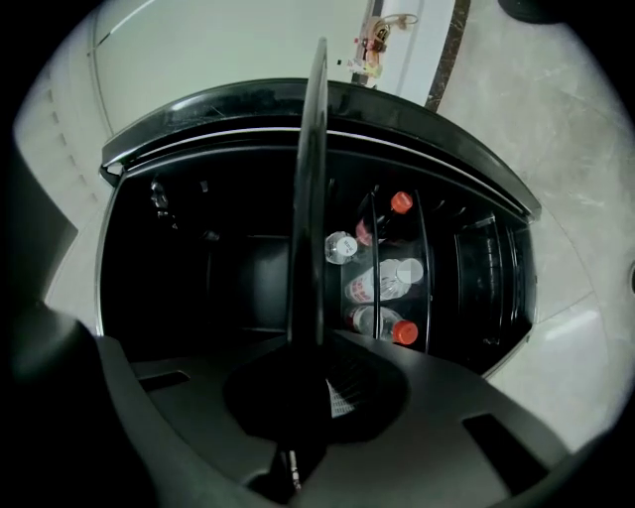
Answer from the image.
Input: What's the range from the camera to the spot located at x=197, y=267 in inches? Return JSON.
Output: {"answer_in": 13.9}
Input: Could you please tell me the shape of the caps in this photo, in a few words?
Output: Round, like short cylinders
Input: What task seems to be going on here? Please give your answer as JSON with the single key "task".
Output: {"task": "picking up or placing bottles in a dark compartment"}
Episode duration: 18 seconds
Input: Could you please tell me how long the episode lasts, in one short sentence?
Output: The episode lasts 18 seconds.
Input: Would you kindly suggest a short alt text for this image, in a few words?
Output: Gripper camera view over bottles in a dark compartment
